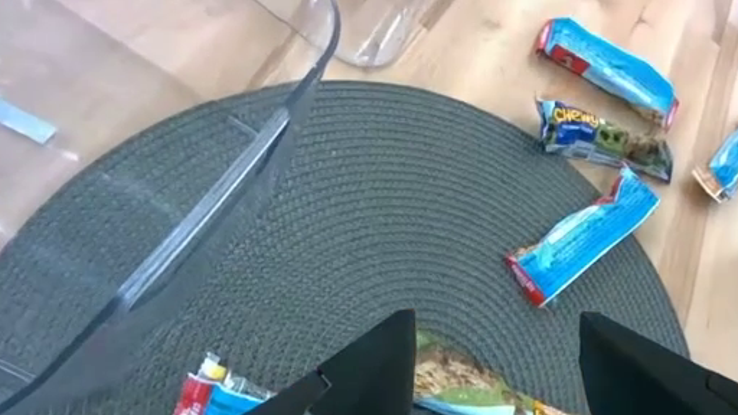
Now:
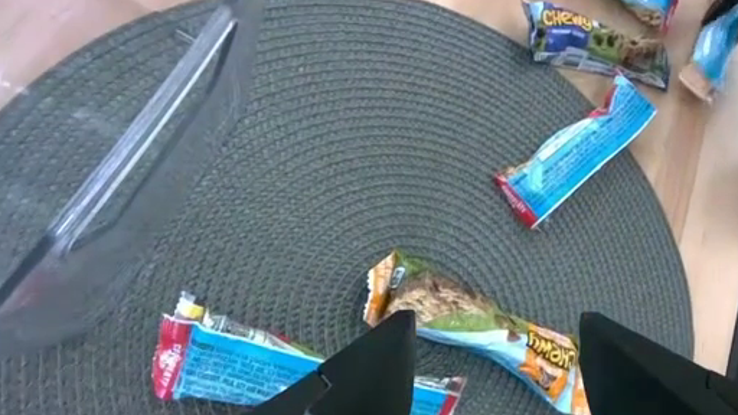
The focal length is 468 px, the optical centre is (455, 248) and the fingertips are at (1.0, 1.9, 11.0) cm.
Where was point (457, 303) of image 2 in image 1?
[465, 376]
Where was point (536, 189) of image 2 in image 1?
[545, 270]
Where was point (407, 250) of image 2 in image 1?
[419, 322]
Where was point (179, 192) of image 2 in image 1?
[215, 259]
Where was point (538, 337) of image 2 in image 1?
out of view
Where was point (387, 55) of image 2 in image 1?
[411, 143]
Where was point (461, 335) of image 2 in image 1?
[469, 408]
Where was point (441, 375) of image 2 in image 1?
out of view
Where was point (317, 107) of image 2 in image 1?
[345, 186]
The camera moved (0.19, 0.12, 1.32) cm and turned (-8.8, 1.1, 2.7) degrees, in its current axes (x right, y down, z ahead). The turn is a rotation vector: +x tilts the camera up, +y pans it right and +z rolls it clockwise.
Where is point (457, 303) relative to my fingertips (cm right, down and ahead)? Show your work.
In image 1: (465, 376)
Lens distortion: small
Without the rotation = (465, 376) rotated by (8.8, -1.1, -2.7) degrees = (460, 301)
Parallax in x = 460 - 457 = 3 px, too small to triangulate
Estimated depth ~ 21.7 cm
Right of the camera = (x - centre x) * depth / focal length = (457 - 455) * 21.7 / 468 = 0.1 cm
Down from the camera = (y - centre y) * depth / focal length = (303 - 248) * 21.7 / 468 = 2.6 cm
Offset = (right, down, depth) - fingertips = (0.1, 2.6, 21.7) - (1.0, 1.9, 11.0) = (-0.9, 0.7, 10.7) cm
Between the fingers? no
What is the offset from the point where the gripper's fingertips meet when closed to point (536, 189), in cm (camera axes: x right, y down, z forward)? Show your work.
In image 1: (545, 270)
Lens distortion: small
Without the rotation = (545, 270) rotated by (8.8, -1.1, -2.7) degrees = (535, 194)
Parallax in y = 194 - 189 = 5 px, too small to triangulate
Estimated depth ~ 24.8 cm
Right of the camera = (x - centre x) * depth / focal length = (536 - 455) * 24.8 / 468 = 4.3 cm
Down from the camera = (y - centre y) * depth / focal length = (189 - 248) * 24.8 / 468 = -3.1 cm
Offset = (right, down, depth) - fingertips = (4.3, -3.1, 24.8) - (1.0, 1.9, 11.0) = (3.3, -5.0, 13.8) cm
Between the fingers? no
